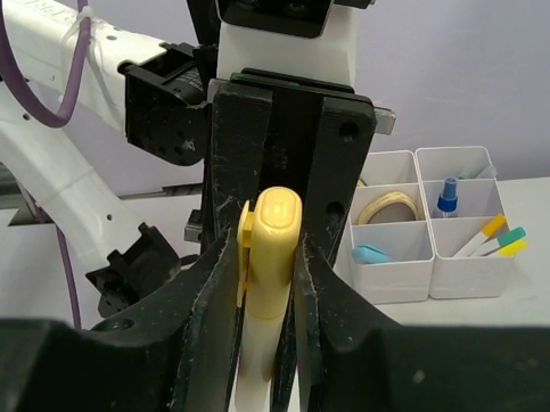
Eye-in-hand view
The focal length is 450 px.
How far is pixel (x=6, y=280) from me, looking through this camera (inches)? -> Pixel (x=6, y=280) appears at a camera distance of 26.0 inches.
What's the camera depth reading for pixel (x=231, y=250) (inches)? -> The distance between the lens and pixel (x=231, y=250) is 4.9 inches.
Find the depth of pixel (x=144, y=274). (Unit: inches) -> The camera depth at pixel (x=144, y=274) is 18.1 inches.
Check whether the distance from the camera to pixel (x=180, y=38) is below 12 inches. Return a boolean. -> false
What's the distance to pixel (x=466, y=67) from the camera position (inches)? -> The distance from the camera to pixel (x=466, y=67) is 26.8 inches.
